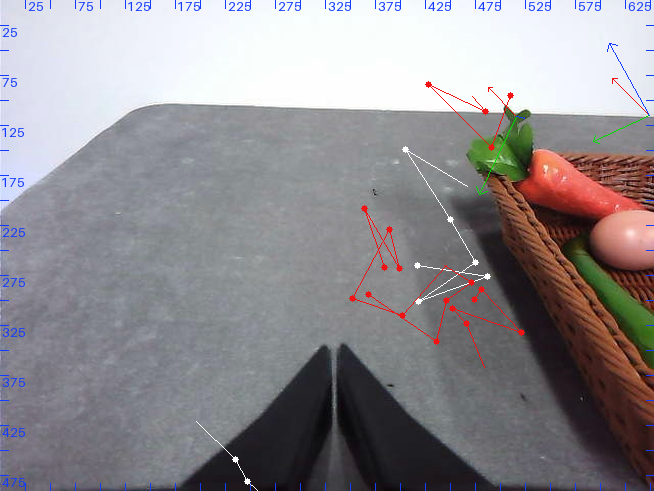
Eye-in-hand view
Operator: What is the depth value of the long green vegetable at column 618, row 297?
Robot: 27.3 cm
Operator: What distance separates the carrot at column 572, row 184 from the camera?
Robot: 35.5 cm
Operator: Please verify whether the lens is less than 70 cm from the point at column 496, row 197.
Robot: yes
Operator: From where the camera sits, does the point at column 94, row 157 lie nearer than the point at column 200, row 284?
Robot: no
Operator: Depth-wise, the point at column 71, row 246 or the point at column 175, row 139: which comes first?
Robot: the point at column 71, row 246
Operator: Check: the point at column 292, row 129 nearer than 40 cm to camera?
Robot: no
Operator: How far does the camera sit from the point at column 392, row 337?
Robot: 30.3 cm
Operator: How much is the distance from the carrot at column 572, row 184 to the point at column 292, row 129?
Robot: 39.5 cm
